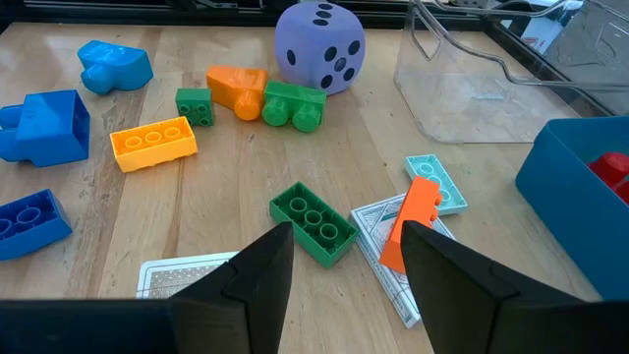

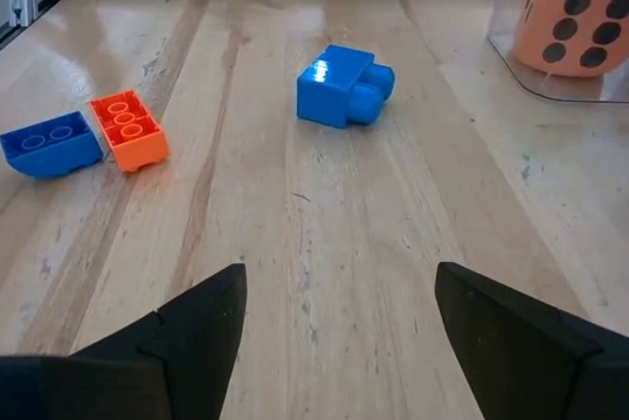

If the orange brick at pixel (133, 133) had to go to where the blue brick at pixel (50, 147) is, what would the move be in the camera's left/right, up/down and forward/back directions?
4 cm left, then 1 cm down, then 2 cm back
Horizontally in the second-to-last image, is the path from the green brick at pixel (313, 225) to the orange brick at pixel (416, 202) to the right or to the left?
Right
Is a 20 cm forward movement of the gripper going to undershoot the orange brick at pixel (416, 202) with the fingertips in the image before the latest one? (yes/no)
No
